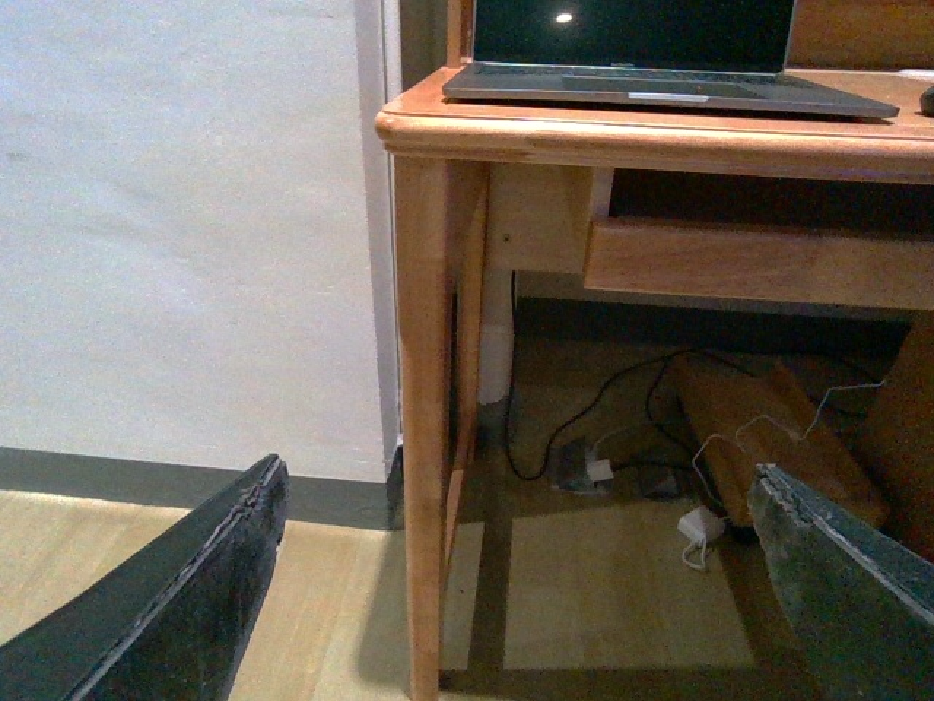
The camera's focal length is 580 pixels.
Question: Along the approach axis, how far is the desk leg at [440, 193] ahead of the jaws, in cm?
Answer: 31.7 cm

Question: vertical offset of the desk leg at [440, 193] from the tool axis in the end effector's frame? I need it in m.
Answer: Down: 0.030 m

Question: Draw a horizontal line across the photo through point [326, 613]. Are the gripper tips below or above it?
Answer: Above

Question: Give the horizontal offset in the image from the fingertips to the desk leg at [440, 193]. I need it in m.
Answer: Left: 0.026 m

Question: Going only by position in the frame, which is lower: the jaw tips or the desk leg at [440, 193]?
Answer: The jaw tips

